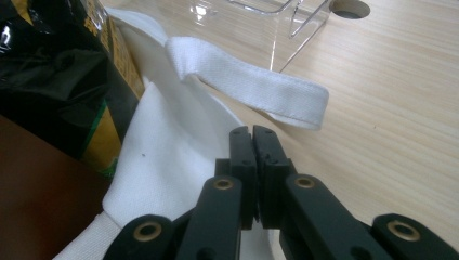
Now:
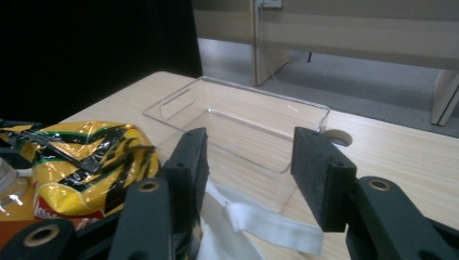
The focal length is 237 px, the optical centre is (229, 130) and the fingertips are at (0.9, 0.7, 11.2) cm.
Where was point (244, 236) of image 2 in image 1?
[198, 87]
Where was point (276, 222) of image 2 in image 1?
[256, 75]
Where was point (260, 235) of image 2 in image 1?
[227, 90]
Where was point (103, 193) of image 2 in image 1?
out of view
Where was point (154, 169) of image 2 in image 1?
out of view
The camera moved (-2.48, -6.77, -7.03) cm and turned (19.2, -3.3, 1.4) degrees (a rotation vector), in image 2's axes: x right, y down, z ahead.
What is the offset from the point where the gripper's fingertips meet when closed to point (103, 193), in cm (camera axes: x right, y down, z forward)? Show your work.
Match in image 1: out of view, so can't triangulate
Depth by eye ~ 14.1 cm
Right of the camera = (x - centre x) * depth / focal length = (103 - 229) * 14.1 / 237 = -7.5 cm
Down from the camera = (y - centre y) * depth / focal length = (193 - 130) * 14.1 / 237 = 3.7 cm
Offset = (right, down, depth) - fingertips = (-7.5, 3.7, 14.1) - (0.9, 0.7, 11.2) = (-8.4, 3.0, 2.9) cm
Is that point where the fingertips would close? no
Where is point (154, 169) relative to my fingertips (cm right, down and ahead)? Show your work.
Match in image 1: out of view, so can't triangulate
Depth by eye ~ 15.2 cm
Right of the camera = (x - centre x) * depth / focal length = (154 - 229) * 15.2 / 237 = -4.8 cm
Down from the camera = (y - centre y) * depth / focal length = (169 - 130) * 15.2 / 237 = 2.5 cm
Offset = (right, down, depth) - fingertips = (-4.8, 2.5, 15.2) - (0.9, 0.7, 11.2) = (-5.7, 1.8, 4.0) cm
Is that point where the fingertips would close? no
